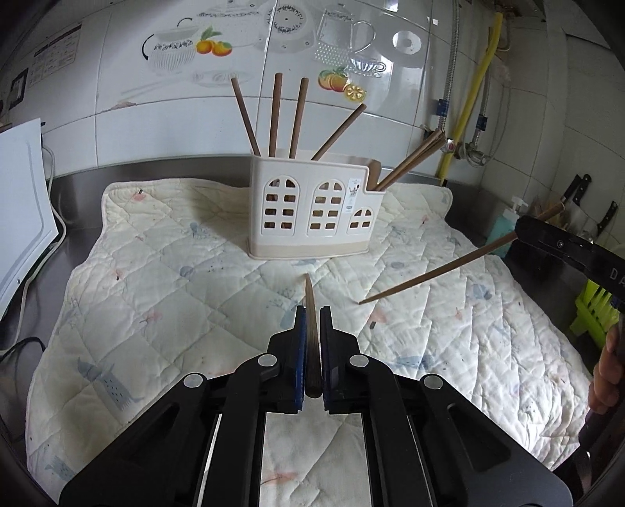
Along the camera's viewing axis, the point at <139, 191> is 33.4cm out.
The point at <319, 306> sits 27.1cm from the camera.
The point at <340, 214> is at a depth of 32.8cm.
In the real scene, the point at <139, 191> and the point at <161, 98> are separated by 17.2cm, point to point.
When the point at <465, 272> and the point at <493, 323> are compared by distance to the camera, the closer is the point at <493, 323>.
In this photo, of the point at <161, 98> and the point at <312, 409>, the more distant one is the point at <161, 98>.
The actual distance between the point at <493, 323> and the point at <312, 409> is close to 28.7cm.
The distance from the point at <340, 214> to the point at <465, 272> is 26.0cm.
